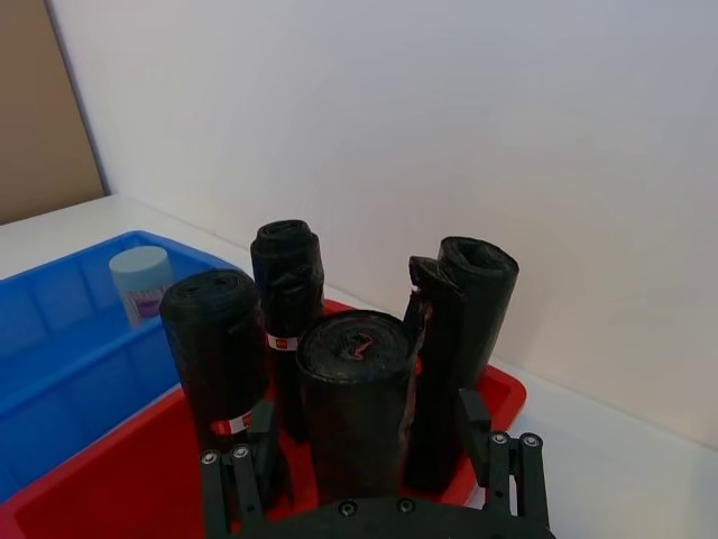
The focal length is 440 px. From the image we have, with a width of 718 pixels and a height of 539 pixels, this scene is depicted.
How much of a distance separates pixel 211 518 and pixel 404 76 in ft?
1.071

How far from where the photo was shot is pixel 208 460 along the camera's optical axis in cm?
13.6

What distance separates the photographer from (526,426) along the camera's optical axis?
343 millimetres

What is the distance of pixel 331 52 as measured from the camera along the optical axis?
1.250 feet

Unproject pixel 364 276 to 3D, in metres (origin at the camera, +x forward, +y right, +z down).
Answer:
(0.484, 0.008, 0.007)

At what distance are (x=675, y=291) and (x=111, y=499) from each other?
1.222 ft

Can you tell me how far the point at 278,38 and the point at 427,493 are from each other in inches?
15.74

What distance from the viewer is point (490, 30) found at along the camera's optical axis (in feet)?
0.961

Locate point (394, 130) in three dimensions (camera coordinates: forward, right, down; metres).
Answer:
(0.376, 0.032, -0.119)

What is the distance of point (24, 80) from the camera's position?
2.143ft

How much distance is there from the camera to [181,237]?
0.634m

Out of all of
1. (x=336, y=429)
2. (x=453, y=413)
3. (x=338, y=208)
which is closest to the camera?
(x=336, y=429)

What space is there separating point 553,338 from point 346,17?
12.39 inches

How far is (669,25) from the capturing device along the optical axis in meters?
0.235

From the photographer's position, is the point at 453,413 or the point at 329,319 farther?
the point at 453,413

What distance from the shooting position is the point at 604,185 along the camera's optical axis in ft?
0.950

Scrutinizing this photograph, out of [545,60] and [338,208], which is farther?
[338,208]

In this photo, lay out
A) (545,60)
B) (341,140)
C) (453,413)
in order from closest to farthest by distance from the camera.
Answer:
(453,413) → (545,60) → (341,140)

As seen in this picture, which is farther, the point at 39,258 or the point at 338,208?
the point at 39,258

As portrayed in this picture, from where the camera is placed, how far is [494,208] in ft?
1.144

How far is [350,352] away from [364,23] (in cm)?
29.2

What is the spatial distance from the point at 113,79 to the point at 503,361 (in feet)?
2.096

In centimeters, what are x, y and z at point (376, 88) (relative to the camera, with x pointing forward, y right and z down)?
(36.9, 1.6, -15.2)
